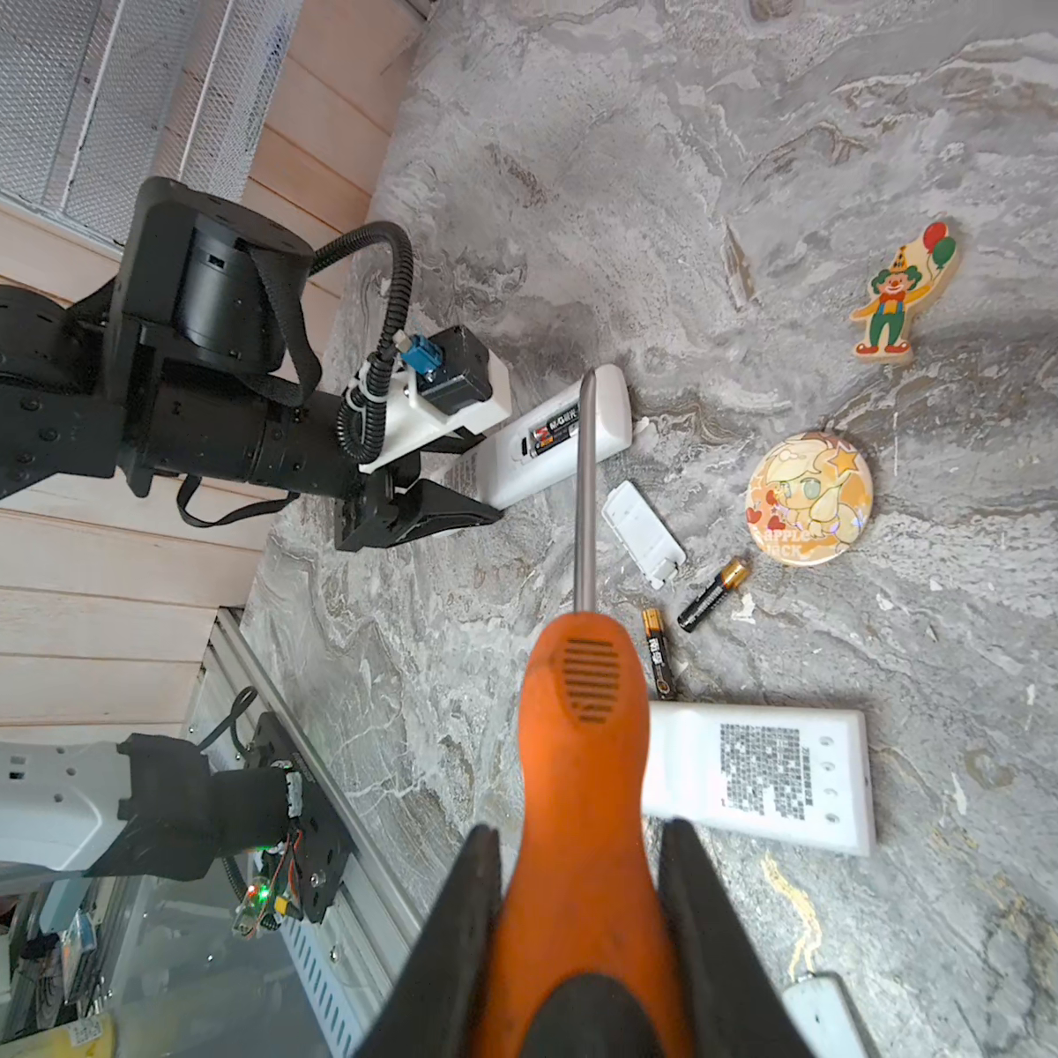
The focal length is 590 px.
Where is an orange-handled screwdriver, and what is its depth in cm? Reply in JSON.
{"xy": [583, 967], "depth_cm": 6.6}
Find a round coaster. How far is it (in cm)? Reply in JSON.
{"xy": [812, 487], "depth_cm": 26.2}
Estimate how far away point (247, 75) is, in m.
0.53
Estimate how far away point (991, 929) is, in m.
0.20
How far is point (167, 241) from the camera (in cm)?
25.0
